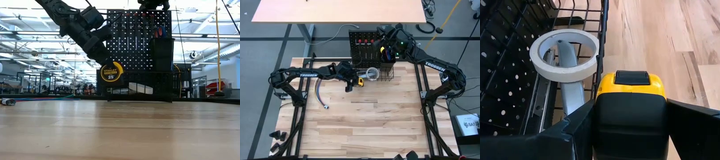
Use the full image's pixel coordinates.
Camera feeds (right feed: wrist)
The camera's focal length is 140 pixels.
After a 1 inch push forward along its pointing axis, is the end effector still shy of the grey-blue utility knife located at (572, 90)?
yes
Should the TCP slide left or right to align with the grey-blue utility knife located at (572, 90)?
left
